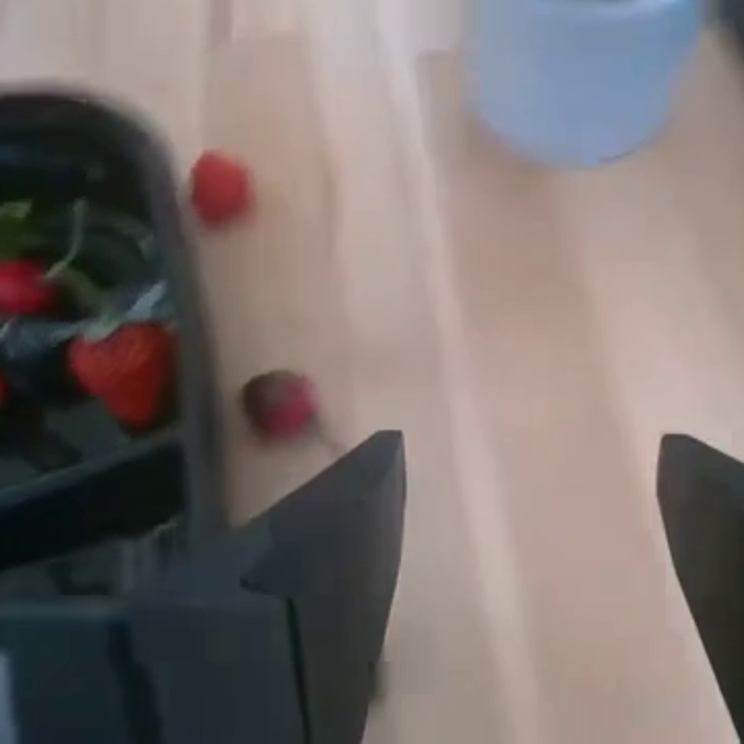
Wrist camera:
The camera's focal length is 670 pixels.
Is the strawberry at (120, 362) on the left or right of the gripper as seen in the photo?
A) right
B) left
B
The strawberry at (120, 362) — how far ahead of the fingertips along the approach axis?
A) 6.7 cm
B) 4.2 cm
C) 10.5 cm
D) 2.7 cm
C
